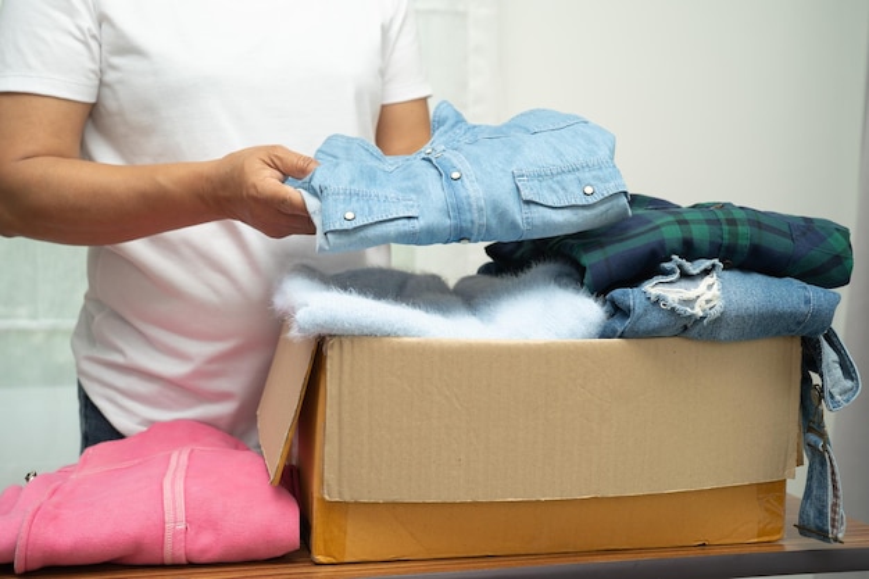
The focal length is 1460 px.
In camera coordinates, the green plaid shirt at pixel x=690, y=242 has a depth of 1312 millimetres.
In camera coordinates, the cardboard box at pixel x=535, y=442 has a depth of 1253 millimetres.
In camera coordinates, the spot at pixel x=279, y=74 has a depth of 1477 millimetres.
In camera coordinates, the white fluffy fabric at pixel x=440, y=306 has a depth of 1297 millimetres.
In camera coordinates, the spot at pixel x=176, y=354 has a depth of 1507 millimetres.
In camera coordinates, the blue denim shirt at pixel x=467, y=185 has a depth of 1250 millimetres.
